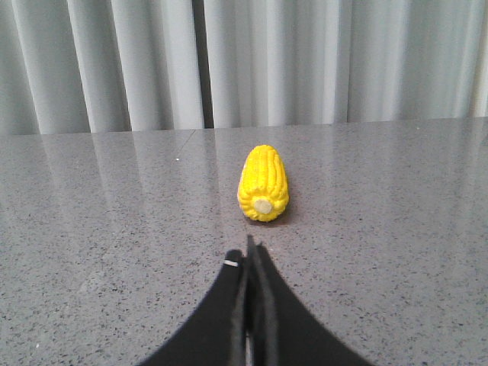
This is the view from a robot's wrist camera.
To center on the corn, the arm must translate right.
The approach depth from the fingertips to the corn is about 224 millimetres.
